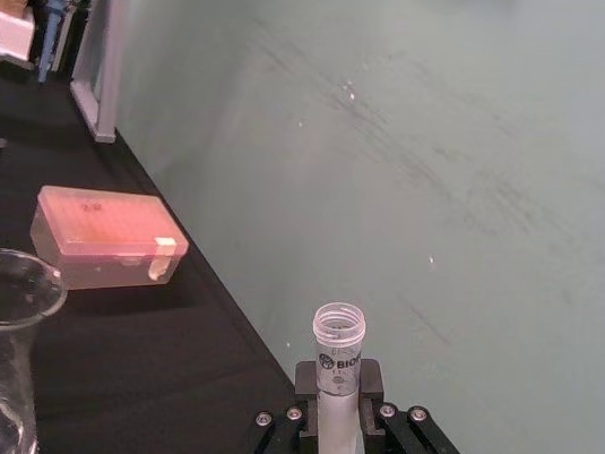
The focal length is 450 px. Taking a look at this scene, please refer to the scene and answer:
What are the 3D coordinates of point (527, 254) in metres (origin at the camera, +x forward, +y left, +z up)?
(0.613, -0.316, -0.038)

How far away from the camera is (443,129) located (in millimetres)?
695

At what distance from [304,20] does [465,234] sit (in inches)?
21.07

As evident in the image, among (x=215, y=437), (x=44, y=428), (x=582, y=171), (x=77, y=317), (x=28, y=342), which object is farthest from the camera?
(x=582, y=171)

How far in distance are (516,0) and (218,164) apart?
692mm

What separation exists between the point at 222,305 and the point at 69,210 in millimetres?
174

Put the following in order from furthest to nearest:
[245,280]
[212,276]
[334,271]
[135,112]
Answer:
[135,112] → [245,280] → [334,271] → [212,276]

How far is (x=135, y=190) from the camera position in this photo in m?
0.566

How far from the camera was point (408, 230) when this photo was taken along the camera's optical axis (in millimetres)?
736

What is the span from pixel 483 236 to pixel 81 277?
1.742 ft

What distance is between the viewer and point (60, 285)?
199 mm

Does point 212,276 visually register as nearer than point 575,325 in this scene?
Yes

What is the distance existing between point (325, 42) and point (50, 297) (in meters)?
0.777

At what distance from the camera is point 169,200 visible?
120.4 cm

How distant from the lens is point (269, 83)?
946 mm

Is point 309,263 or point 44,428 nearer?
point 44,428

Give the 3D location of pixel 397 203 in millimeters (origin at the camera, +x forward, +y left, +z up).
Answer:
(750, -161, 41)

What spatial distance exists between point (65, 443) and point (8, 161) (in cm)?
33.4

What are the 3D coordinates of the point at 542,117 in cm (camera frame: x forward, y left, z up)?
(59.9, -33.2, 15.2)

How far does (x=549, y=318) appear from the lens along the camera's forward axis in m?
0.594

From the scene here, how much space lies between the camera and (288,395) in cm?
42.1

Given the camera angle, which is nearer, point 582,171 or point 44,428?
point 44,428

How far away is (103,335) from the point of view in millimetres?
374
